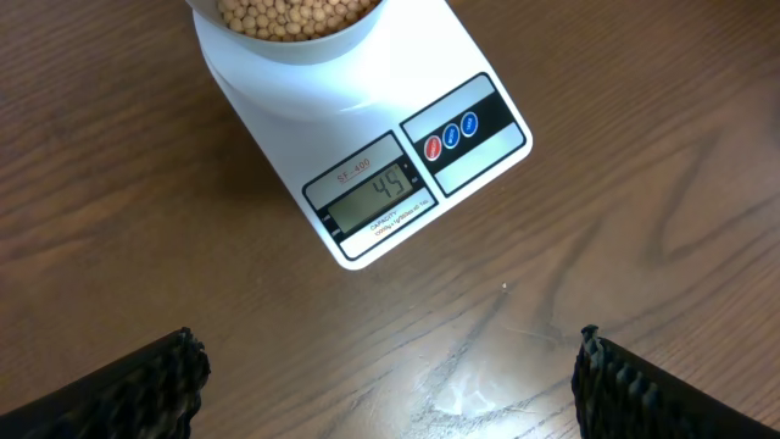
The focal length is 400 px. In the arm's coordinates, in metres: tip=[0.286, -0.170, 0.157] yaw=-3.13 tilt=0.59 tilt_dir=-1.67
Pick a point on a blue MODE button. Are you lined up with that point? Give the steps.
Blue MODE button: at (469, 122)
Where the gripper would land: (371, 304)
Offset right in the image ~ 0.060 m
Offset up in the image ~ 0.116 m
Image right, in the arm's axes = (cos(yaw), sin(yaw)) = (cos(-3.13), sin(-3.13)) = (-1.000, -0.012)
Image up, in the arm's axes = (-sin(yaw), cos(yaw)) = (0.012, -1.000)
Move = offset right * image right + offset up * image up = 0.060 * (-1.000, -0.012) + 0.116 * (0.012, -1.000) = (-0.059, -0.117) m
Goal = tip + move = (0.286, -0.170) + (-0.059, -0.117) = (0.227, -0.287) m
Distance to move = sqrt((-0.059)**2 + (-0.117)**2) = 0.131 m
Lined up (within 0.02 m)? 0.131 >= 0.02, so no
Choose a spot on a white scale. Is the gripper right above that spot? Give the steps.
White scale: at (388, 128)
Where the gripper would land: (371, 304)
Offset right in the image ~ 0.007 m
Offset up in the image ~ 0.109 m
Image right, in the arm's axes = (cos(yaw), sin(yaw)) = (cos(-3.13), sin(-3.13)) = (-1.000, -0.012)
Image up, in the arm's axes = (-sin(yaw), cos(yaw)) = (0.012, -1.000)
Move = offset right * image right + offset up * image up = 0.007 * (-1.000, -0.012) + 0.109 * (0.012, -1.000) = (-0.006, -0.109) m
Goal = tip + move = (0.286, -0.170) + (-0.006, -0.109) = (0.280, -0.279) m
Distance to move = sqrt((-0.006)**2 + (-0.109)**2) = 0.109 m
Lined up (within 0.02 m)? 0.109 >= 0.02, so no
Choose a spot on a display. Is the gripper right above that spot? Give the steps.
Display: at (388, 187)
Where the gripper would land: (371, 304)
Offset right in the image ~ 0.009 m
Offset up in the image ~ 0.073 m
Image right, in the arm's axes = (cos(yaw), sin(yaw)) = (cos(-3.13), sin(-3.13)) = (-1.000, -0.012)
Image up, in the arm's axes = (-sin(yaw), cos(yaw)) = (0.012, -1.000)
Move = offset right * image right + offset up * image up = 0.009 * (-1.000, -0.012) + 0.073 * (0.012, -1.000) = (-0.008, -0.073) m
Goal = tip + move = (0.286, -0.170) + (-0.008, -0.073) = (0.278, -0.243) m
Distance to move = sqrt((-0.008)**2 + (-0.073)**2) = 0.073 m
Lined up (within 0.02 m)? 0.073 >= 0.02, so no
